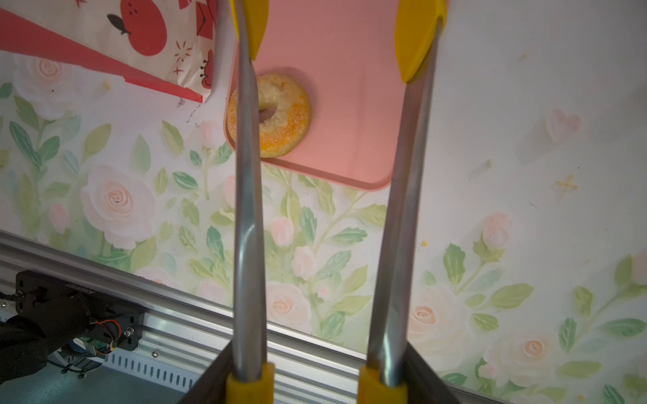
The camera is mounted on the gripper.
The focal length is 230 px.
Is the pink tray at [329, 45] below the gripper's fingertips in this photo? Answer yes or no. no
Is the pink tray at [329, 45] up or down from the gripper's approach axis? up
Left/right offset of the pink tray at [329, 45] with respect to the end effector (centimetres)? right by 1.0 centimetres
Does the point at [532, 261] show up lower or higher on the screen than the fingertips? higher
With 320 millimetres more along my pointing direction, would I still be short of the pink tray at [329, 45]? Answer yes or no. no
